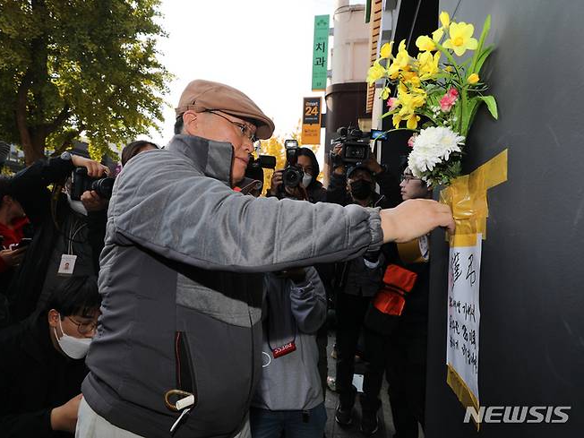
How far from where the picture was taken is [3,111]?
14.9 m

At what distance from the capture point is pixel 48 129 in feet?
52.8

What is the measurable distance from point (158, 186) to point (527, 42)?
1.08 metres

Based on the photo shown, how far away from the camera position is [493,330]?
1.35 meters

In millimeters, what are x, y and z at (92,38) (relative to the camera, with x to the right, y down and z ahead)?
(-6911, -6244, 14921)

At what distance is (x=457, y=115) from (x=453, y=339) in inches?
32.8

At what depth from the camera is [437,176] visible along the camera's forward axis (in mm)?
1671

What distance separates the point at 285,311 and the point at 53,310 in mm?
1275

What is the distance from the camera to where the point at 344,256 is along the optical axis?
114 cm

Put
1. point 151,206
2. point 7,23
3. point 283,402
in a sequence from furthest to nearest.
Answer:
1. point 7,23
2. point 283,402
3. point 151,206

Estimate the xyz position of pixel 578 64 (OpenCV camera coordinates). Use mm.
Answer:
(595, -322, 895)

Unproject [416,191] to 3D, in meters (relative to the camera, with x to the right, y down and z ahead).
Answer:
(0.88, -0.19, 3.02)

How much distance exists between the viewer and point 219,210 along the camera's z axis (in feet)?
3.65

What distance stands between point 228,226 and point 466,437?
1.25 metres

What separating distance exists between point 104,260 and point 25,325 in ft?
3.95

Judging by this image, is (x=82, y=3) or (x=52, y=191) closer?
(x=52, y=191)

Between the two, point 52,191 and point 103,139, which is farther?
point 103,139

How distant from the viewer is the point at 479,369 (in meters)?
1.45

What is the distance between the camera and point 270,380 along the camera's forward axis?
8.00ft

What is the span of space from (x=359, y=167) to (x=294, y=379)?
218 centimetres

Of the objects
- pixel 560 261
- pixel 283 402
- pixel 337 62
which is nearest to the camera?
pixel 560 261

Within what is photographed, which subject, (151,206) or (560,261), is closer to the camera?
(560,261)

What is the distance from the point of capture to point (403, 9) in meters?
5.42
